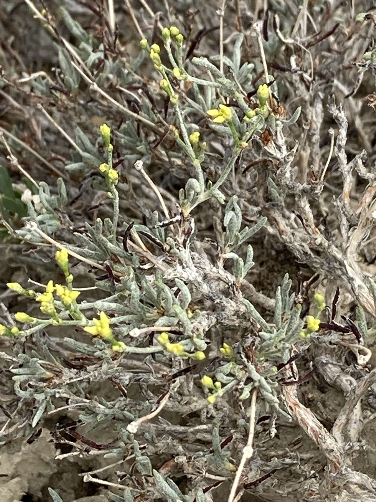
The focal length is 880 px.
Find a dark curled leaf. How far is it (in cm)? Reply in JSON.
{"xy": [90, 441], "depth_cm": 17.6}
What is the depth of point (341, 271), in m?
0.181
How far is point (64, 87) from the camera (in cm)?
21.4
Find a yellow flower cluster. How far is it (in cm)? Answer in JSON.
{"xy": [212, 387], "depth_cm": 15.6}
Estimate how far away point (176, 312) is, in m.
0.158
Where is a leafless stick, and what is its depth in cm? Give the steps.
Location: (116, 102)
Edges: (71, 63), (162, 133)
Apparent size = sqrt((162 - 71)**2 + (133 - 63)**2) = 115 px
Real size ~ 2.6 cm
Distance = focal length * real size / apparent size = 880 * 2.6 / 115 = 19.9 cm
